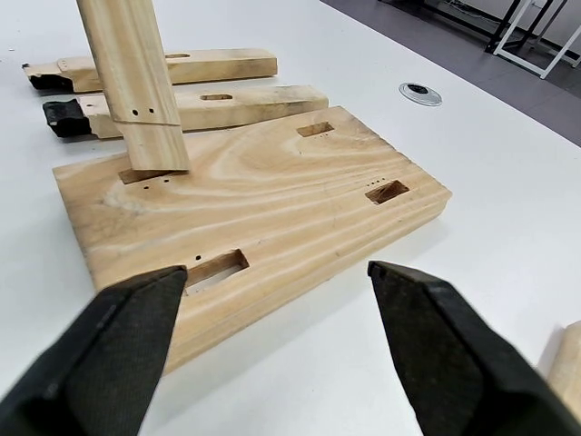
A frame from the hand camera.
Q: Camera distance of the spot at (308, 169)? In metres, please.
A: Roughly 0.203 m.
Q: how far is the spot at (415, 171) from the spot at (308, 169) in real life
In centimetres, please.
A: Roughly 8.7 cm.
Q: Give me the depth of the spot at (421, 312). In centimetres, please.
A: Roughly 6.8 cm.
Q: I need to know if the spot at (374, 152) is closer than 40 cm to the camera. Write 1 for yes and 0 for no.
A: 1
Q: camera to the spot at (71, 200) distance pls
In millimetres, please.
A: Roughly 159 mm.
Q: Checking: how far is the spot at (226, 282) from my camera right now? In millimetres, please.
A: Roughly 141 mm.
